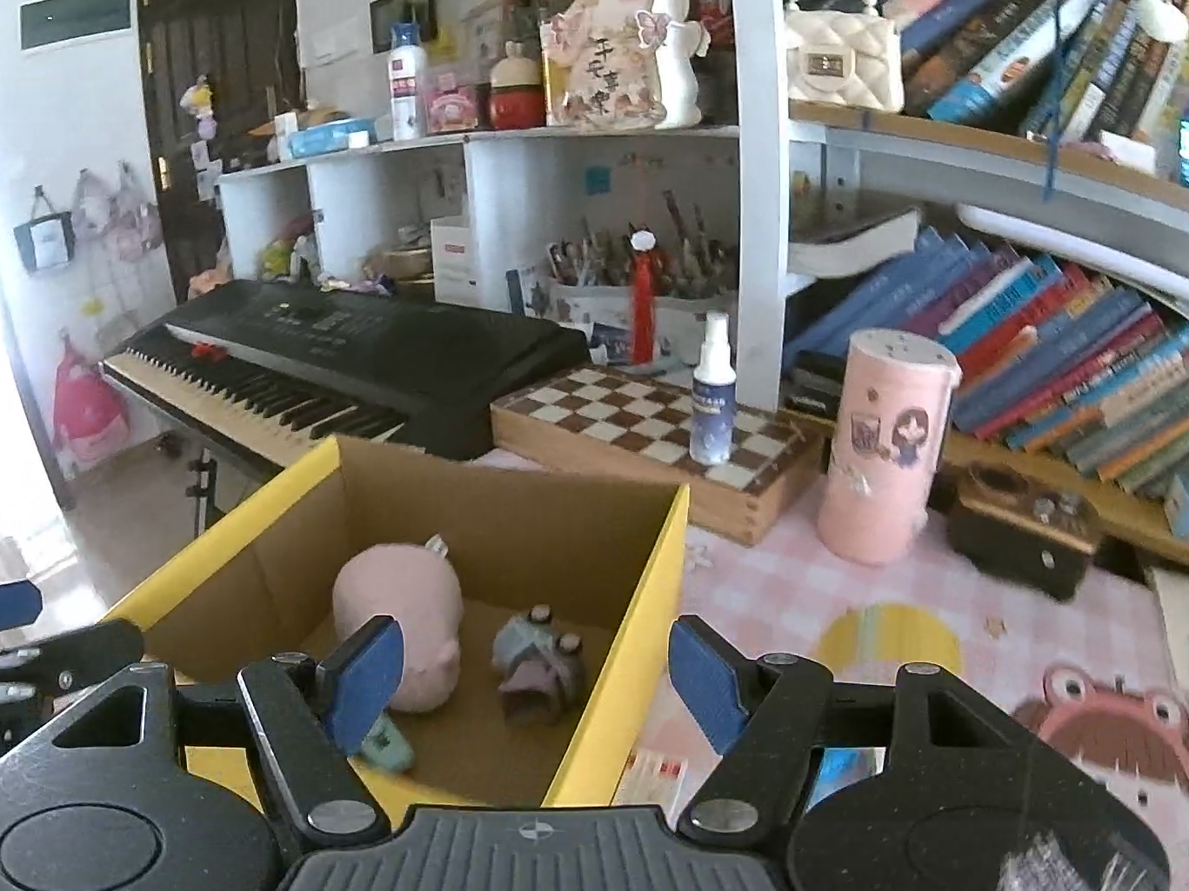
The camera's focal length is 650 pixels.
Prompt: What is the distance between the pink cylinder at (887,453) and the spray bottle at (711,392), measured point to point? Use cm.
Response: Just about 13.8 cm.

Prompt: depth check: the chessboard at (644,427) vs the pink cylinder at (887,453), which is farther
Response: The chessboard.

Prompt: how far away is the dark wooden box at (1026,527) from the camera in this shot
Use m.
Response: I'd say 0.379 m.

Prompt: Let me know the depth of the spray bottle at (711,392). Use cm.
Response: The depth is 46.5 cm.

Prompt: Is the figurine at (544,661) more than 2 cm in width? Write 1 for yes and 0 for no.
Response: 1

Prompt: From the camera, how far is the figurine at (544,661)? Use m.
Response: Close to 0.339 m.

